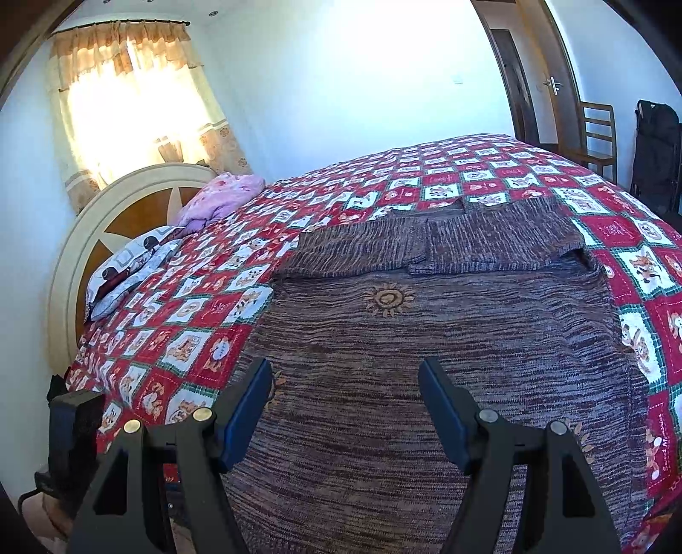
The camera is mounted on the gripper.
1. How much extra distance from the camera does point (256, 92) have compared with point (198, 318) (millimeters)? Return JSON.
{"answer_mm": 1527}
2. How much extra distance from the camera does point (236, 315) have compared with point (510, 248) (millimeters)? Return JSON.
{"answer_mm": 105}
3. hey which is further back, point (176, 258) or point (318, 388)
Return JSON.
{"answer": "point (176, 258)"}
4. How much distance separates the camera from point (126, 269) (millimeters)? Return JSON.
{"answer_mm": 796}
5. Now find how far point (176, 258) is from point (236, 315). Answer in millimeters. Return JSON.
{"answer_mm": 765}
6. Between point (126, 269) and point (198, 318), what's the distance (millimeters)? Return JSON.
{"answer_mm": 768}
